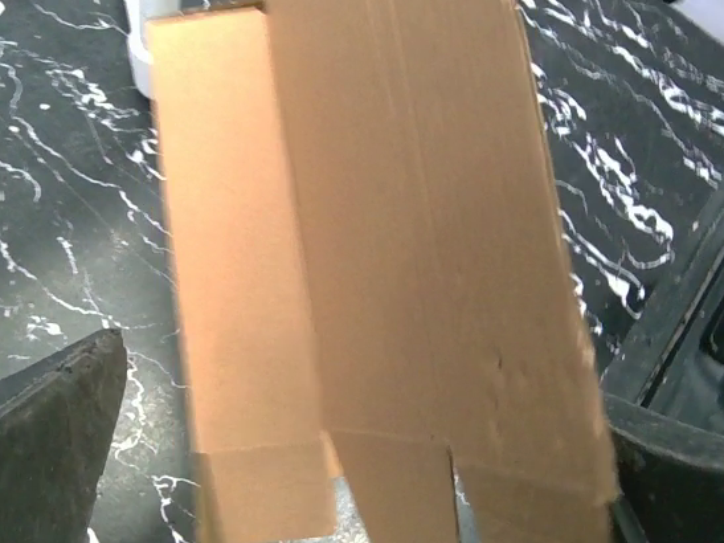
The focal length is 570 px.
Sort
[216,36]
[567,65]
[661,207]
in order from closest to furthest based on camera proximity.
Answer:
[216,36] → [661,207] → [567,65]

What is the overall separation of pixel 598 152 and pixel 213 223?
16.14 inches

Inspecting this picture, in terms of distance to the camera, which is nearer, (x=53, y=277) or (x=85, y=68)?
(x=53, y=277)

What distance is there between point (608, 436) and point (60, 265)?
336 millimetres

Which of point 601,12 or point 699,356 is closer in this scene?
point 699,356

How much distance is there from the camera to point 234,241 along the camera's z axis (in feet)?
0.675

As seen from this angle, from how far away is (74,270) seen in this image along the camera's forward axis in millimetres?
337

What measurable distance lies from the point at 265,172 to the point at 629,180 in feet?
1.329

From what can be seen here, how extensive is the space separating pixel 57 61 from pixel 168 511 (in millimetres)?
319

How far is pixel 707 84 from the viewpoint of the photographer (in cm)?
60.1

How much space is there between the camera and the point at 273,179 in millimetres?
205

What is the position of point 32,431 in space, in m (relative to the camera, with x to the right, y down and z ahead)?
(-0.057, 0.028, 0.093)

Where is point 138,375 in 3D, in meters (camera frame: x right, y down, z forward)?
(-0.132, 0.061, 0.324)

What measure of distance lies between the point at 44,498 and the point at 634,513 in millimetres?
96

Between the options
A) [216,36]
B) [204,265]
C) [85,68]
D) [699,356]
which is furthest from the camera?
[699,356]

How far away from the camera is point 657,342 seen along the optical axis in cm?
45.2

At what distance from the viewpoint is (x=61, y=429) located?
105mm

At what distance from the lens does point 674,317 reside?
466 mm

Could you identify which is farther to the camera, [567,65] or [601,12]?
[601,12]

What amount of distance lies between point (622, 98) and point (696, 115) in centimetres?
8.1

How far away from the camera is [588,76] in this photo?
553 millimetres

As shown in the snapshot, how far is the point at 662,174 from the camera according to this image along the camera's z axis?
528 millimetres

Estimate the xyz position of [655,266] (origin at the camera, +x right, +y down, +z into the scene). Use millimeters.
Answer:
(233, -4, 481)
